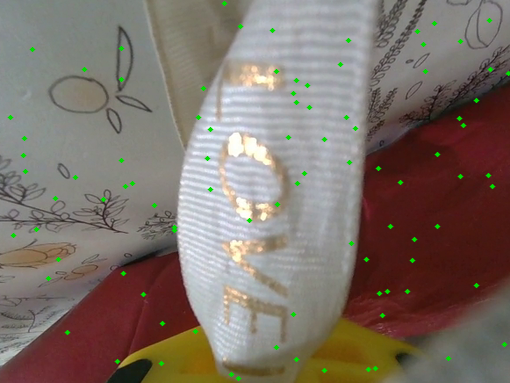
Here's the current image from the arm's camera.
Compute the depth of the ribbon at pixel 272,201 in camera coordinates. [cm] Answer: Around 5.0 centimeters.
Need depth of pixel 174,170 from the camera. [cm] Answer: About 8.5 centimeters from the camera.
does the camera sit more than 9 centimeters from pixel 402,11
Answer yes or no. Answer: No.
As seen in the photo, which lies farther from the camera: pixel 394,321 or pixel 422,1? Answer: The more distant is pixel 394,321.
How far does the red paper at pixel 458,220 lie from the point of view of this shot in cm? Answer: 8.9 centimeters from the camera.
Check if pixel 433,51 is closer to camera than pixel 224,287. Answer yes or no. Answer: No.
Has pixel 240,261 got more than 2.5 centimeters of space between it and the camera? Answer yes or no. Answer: Yes.
